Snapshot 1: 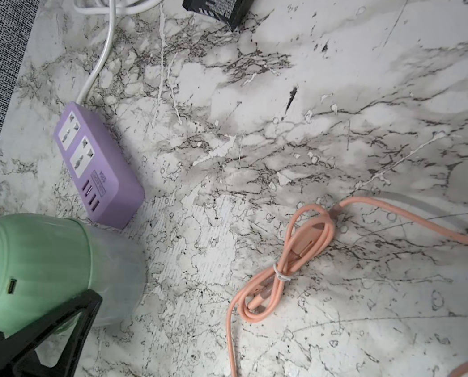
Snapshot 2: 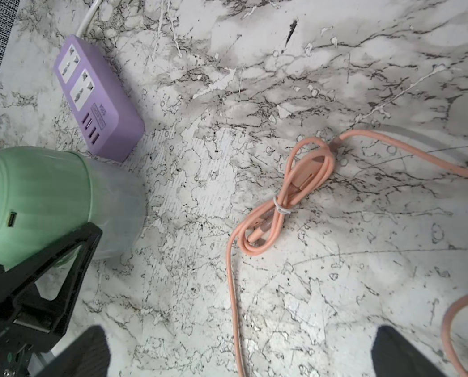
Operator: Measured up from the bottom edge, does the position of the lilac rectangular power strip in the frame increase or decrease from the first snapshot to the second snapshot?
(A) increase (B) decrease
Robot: A
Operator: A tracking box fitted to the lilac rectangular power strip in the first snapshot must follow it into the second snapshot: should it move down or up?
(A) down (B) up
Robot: B
